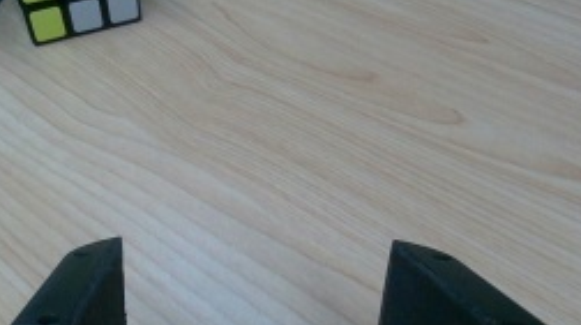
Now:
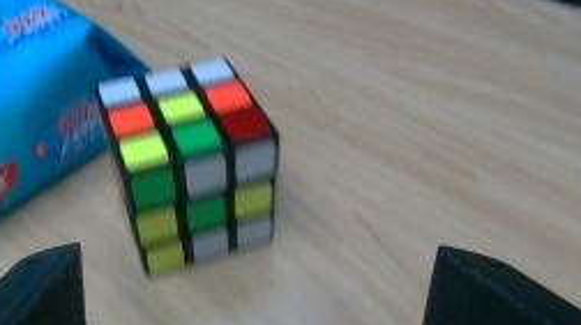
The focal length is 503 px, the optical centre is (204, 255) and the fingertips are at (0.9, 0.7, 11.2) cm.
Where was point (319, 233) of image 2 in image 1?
[180, 14]
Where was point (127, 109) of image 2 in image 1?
out of view
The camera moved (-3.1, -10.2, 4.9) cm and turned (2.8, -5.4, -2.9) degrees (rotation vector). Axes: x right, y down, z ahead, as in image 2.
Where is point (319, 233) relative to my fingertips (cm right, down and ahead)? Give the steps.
Same point in image 1: (180, 14)
Lens distortion: small
Without the rotation = (180, 14) rotated by (-2.8, 5.4, 2.9) degrees = (239, 44)
Parallax in y = 44 - 233 = -189 px
Pixels from centre = 44 - 255 = -211 px
Depth = (focal length * move down - pixels from centre * move ahead) / parallax = (503 * (-10.2) - (-211) * 4.9) / (-189) = (-5130.6 - (-1033.9)) / (-189) = -4096.7 / (-189) = 21.7 cm
Right of the camera = (x - centre x) * depth / focal length = (319 - 204) * 21.7 / 503 = 5.0 cm
Down from the camera = (y - centre y) * depth / focal length = (233 - 255) * 21.7 / 503 = -0.9 cm
From the fingertips = (right, down, depth) - fingertips = (5.0, -0.9, 21.7) - (0.9, 0.7, 11.2) = (4.1, -1.6, 10.5) cm
Would closing now pinch that exact spot? no
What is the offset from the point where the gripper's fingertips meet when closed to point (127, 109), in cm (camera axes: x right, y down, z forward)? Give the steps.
Same point in image 1: out of view, so can't triangulate
Depth by eye ≈ 18.3 cm
Right of the camera = (x - centre x) * depth / focal length = (127 - 204) * 18.3 / 503 = -2.8 cm
Down from the camera = (y - centre y) * depth / focal length = (109 - 255) * 18.3 / 503 = -5.3 cm
From the fingertips = (right, down, depth) - fingertips = (-2.8, -5.3, 18.3) - (0.9, 0.7, 11.2) = (-3.7, -6.0, 7.1) cm
Would closing now pinch that exact spot? no
